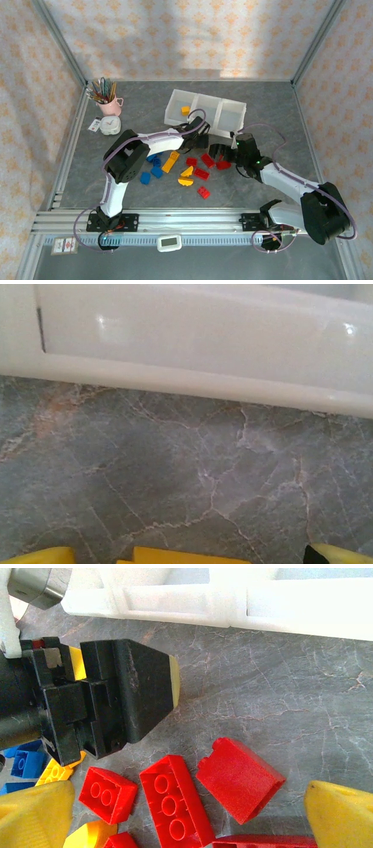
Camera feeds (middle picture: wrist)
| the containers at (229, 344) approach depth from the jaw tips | 0.3 inches |
